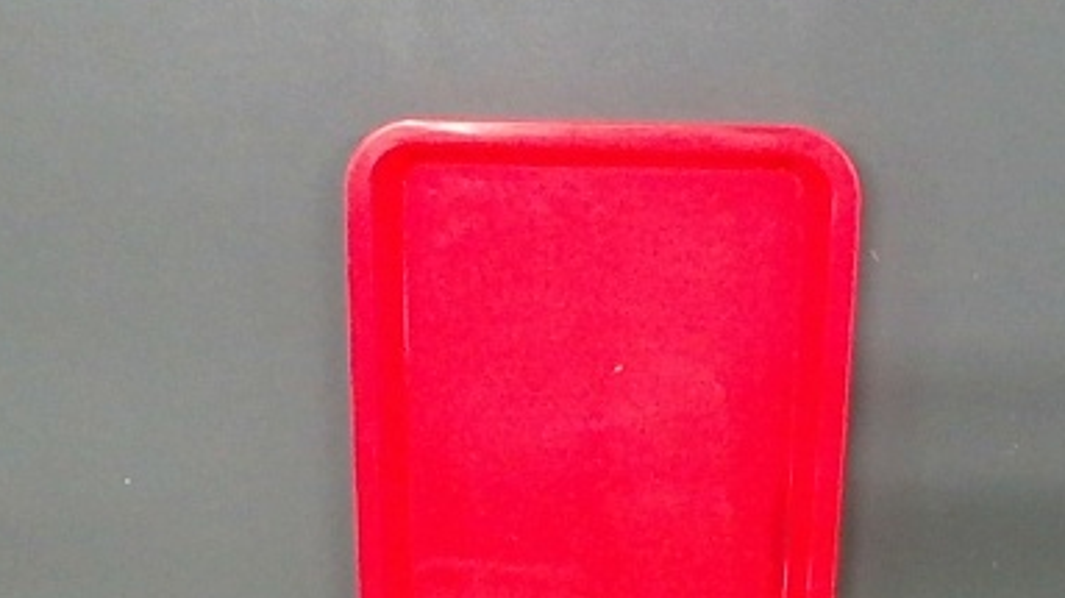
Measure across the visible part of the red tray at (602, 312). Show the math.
True size ≈ 26.7 cm
Edges: (353, 419), (842, 426)
Size in the image = √((842 - 353)² + (426 - 419)²) = 489 px
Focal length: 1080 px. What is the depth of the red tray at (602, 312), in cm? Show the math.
Depth = focal length · true size / size in the image = 1080 · 26.7 / 489 = 59.0 cm
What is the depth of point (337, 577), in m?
0.640
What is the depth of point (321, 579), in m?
0.641
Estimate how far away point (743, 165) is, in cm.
56.5
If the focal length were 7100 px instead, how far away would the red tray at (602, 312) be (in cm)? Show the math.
Depth = focal length · true size / size in the image = 7100 · 26.7 / 489 = 387.7 cm
